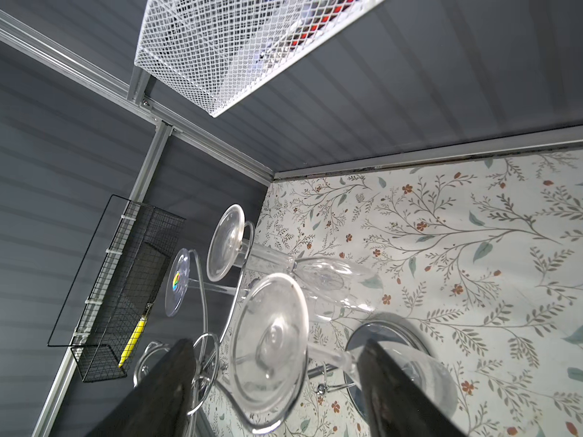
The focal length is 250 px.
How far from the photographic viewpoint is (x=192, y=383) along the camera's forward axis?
8.4 cm

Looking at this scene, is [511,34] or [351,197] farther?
[351,197]

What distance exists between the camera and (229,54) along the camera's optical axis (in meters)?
0.24

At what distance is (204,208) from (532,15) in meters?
0.76

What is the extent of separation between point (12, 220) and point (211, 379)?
654 mm

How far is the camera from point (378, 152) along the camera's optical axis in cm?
56.5

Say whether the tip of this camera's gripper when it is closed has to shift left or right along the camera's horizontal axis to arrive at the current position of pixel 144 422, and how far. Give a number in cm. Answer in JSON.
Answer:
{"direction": "left", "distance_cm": 2.8}

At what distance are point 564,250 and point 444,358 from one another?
188mm

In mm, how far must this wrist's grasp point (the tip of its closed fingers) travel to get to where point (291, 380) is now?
40

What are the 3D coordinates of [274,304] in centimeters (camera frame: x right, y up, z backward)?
(-1.1, -5.0, -15.3)

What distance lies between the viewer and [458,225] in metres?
0.39

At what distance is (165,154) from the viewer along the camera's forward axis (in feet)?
2.30

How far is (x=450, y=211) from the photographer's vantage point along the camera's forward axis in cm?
40.8

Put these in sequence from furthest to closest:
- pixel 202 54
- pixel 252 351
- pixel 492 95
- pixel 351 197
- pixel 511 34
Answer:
1. pixel 351 197
2. pixel 492 95
3. pixel 511 34
4. pixel 202 54
5. pixel 252 351

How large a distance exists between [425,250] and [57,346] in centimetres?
81.4

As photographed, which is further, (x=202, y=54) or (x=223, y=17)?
(x=202, y=54)

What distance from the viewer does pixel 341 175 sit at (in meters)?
0.61

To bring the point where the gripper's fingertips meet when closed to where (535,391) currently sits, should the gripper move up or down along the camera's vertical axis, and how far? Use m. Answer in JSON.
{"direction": "down", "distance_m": 0.129}

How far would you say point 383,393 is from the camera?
0.08 m

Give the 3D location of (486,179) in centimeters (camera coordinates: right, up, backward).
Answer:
(29.2, 5.5, -38.5)

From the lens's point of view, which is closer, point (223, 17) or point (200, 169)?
point (223, 17)

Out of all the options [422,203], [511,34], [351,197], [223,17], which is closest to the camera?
[223,17]

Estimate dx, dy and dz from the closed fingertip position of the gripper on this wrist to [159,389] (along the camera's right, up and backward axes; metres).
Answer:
(-0.029, 0.006, 0.031)

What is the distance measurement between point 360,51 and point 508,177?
10.56 inches

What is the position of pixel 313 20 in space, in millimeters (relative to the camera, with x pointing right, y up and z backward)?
(15, 128, -167)

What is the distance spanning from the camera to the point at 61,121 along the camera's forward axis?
553mm

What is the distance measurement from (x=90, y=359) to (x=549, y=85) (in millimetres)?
995
